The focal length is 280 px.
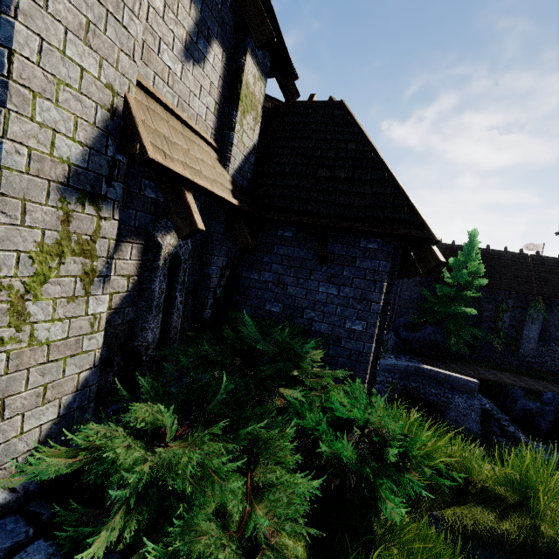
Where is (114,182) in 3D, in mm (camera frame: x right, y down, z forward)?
(-1569, -920, 2664)

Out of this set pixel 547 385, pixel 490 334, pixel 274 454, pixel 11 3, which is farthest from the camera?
pixel 490 334

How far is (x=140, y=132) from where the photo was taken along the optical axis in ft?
8.38

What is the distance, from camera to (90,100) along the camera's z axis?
2316mm

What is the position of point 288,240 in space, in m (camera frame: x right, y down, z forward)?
(0.18, -0.76, 5.43)

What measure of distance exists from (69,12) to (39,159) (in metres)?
1.11

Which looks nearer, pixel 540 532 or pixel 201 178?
pixel 201 178

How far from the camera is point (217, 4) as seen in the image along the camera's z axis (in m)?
3.91

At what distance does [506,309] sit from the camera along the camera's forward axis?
71.9 feet

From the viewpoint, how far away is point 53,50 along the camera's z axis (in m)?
2.01

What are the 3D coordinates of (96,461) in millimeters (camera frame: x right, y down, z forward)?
(-1442, 1435, 2203)

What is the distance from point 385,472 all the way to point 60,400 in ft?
11.3

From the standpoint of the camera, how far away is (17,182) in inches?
76.7

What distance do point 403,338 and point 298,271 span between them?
718 inches

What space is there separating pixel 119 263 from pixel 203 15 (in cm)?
345

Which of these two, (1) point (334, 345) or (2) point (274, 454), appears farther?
(1) point (334, 345)

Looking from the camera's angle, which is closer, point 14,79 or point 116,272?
point 14,79

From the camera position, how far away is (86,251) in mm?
2521

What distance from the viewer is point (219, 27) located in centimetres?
404

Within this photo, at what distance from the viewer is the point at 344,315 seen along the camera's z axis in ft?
16.9

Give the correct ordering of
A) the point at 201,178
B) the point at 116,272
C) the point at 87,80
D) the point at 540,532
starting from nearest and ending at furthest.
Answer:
the point at 87,80, the point at 116,272, the point at 201,178, the point at 540,532

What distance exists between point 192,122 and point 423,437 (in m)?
5.05

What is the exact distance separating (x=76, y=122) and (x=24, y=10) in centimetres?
65
